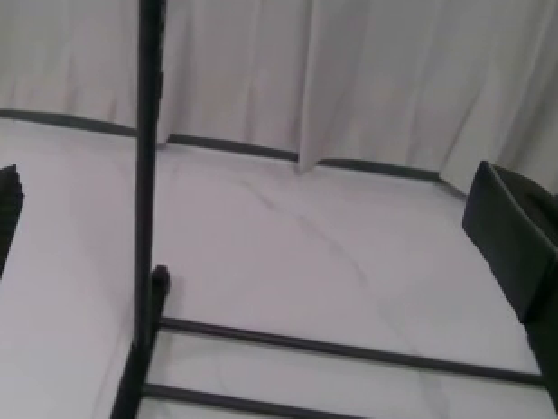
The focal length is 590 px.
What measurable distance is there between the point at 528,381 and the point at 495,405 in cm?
8.8

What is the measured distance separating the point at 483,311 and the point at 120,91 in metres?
0.974

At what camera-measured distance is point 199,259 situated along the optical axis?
1.190 m

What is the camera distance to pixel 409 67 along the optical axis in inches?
56.78

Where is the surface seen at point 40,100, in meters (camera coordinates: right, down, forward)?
(-0.632, -0.290, 1.476)

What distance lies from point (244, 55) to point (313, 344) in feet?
2.403

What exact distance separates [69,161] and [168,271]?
1.462 feet

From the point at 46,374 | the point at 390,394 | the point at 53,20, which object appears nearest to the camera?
the point at 46,374

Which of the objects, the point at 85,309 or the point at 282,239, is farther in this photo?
the point at 282,239

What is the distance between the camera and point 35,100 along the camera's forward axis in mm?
1475

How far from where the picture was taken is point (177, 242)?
1.219m

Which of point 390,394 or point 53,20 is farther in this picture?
point 53,20

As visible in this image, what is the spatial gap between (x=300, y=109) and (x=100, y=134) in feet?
1.721

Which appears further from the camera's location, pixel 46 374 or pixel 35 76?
pixel 35 76

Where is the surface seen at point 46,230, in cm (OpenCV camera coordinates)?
(-48.9, 4.4, 117.6)

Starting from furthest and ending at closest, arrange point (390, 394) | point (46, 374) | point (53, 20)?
point (53, 20) > point (390, 394) > point (46, 374)

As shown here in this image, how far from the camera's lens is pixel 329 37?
1.355m

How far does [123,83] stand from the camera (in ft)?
4.592

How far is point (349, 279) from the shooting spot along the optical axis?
1227mm

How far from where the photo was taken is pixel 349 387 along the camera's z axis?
1006 millimetres

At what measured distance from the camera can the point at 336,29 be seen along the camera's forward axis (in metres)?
1.355

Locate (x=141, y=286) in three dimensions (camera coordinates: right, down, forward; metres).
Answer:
(-0.202, 0.112, 0.838)

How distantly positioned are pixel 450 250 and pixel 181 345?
2.179ft
